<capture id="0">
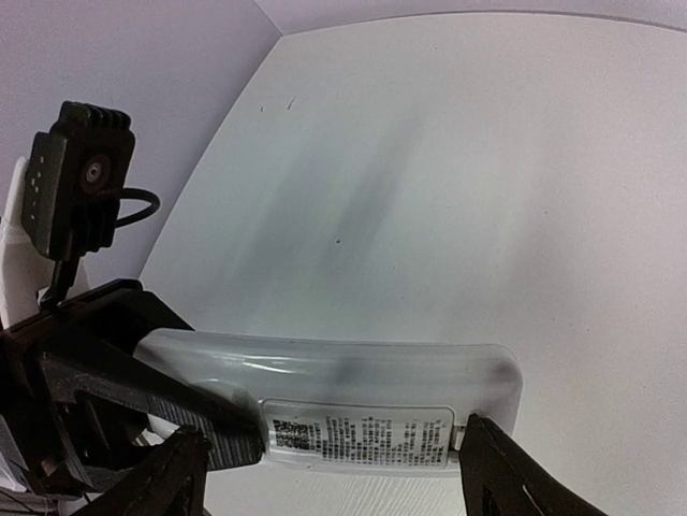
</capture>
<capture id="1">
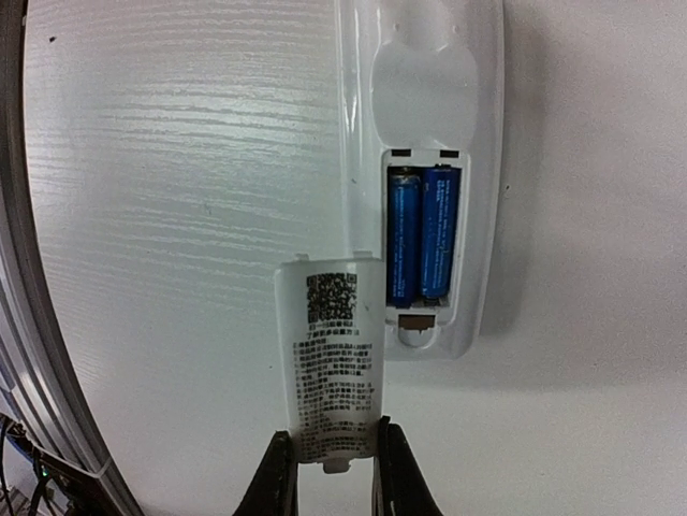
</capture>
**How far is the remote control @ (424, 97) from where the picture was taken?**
approximately 91 millimetres

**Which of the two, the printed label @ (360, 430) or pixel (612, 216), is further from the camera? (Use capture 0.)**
pixel (612, 216)

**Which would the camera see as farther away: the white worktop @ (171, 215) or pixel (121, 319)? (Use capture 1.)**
pixel (121, 319)

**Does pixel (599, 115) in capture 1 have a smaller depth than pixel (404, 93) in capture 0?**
yep

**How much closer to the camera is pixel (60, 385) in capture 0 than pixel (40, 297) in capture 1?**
81 millimetres

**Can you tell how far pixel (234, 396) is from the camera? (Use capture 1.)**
approximately 179 millimetres

